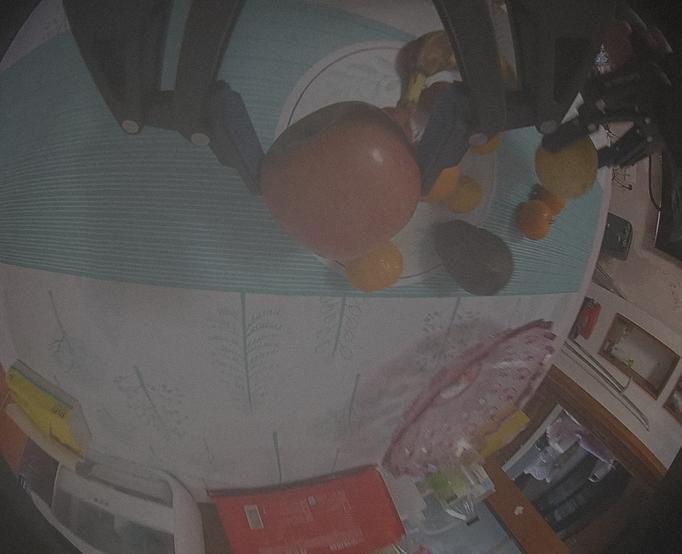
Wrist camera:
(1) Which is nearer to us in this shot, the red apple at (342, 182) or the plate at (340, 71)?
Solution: the red apple
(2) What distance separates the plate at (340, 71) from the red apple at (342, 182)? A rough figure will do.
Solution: 13 centimetres
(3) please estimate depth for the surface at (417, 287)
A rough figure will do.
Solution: 23 centimetres
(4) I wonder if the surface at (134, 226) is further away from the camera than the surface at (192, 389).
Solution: no
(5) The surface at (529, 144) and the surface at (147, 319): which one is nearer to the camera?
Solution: the surface at (147, 319)
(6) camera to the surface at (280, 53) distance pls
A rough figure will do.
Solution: 13 centimetres
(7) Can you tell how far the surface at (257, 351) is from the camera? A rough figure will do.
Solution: 20 centimetres
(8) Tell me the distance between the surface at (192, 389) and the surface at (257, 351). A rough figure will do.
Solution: 9 centimetres
